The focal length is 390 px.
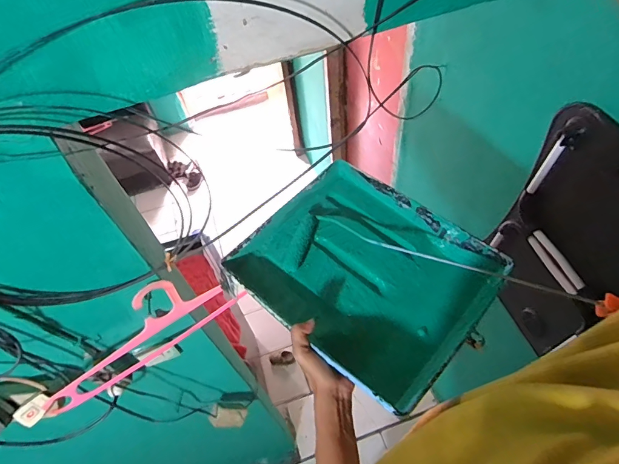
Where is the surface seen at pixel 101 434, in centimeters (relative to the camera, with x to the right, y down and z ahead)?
(-95.8, 93.2, 178.4)

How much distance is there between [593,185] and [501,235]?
0.28m

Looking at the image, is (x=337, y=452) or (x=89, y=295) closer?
(x=337, y=452)

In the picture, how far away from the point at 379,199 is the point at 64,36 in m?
0.49

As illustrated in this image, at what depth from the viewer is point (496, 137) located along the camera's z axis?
1012 mm

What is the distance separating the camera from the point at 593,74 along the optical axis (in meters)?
0.64

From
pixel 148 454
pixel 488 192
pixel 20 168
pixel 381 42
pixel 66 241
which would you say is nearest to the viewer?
pixel 20 168

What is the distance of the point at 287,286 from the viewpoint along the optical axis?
61.9cm

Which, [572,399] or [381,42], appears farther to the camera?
[381,42]

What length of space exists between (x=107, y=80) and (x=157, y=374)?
792 millimetres

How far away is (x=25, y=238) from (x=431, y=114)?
1.13m

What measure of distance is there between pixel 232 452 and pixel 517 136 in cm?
190.4

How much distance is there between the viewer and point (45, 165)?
17.71 inches

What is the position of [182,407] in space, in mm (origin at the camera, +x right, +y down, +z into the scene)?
(-336, 468, 1029)

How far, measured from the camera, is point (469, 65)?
98.1 cm

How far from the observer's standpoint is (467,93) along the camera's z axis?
104.0cm

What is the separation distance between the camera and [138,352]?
83.1 centimetres

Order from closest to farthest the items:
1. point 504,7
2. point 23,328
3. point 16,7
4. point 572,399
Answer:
1. point 572,399
2. point 16,7
3. point 23,328
4. point 504,7

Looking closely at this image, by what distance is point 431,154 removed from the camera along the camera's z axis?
1360 mm

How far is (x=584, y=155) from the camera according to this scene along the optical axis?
700mm

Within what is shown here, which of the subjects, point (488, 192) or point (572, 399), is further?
point (488, 192)

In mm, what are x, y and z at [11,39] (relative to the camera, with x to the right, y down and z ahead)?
(-277, -180, 361)

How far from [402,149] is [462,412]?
50.57 inches
